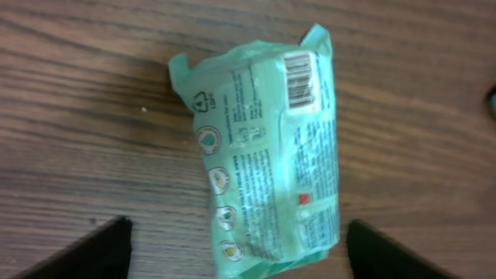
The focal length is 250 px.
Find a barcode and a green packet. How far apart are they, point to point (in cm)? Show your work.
Barcode: at (298, 63), depth ≈ 11.4 cm
Green packet: at (256, 92), depth ≈ 11.0 cm
Offset in the image plane ≈ 2.4 cm
Depth offset = 11.4 - 11.0 = 0.4 cm
Straight-line distance = √(offset in the image plane² + depth offset²) = √(2.4² + 0.4²) = 2.4 cm
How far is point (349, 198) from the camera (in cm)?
16.2
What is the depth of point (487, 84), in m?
0.163
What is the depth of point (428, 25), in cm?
14.8
